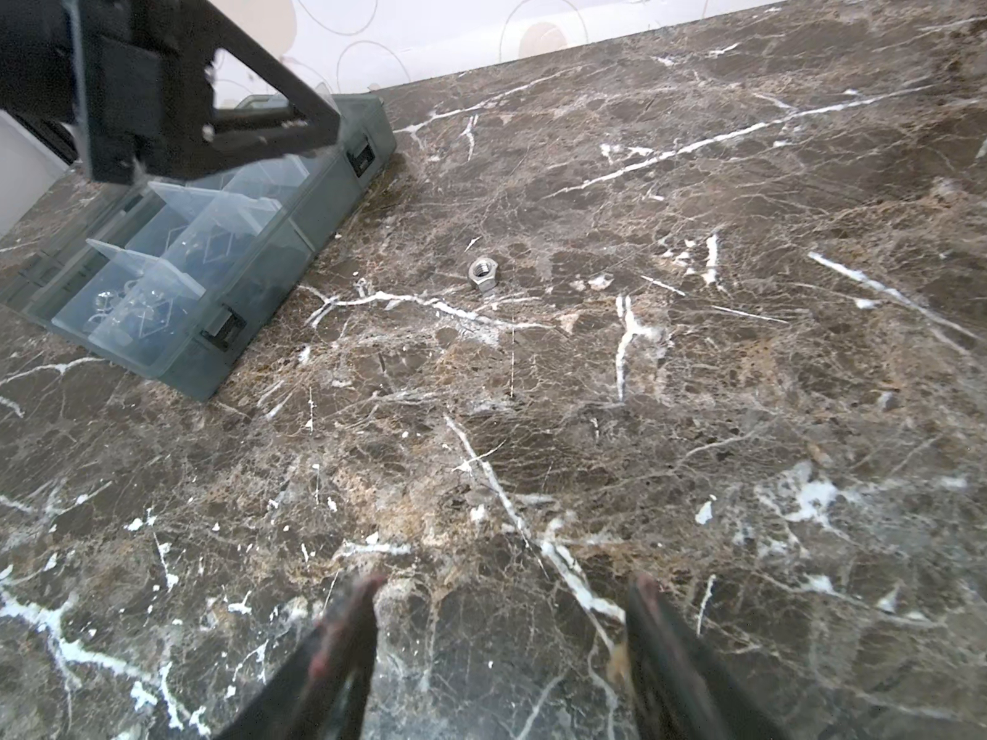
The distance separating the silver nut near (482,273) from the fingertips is 24.3 cm.
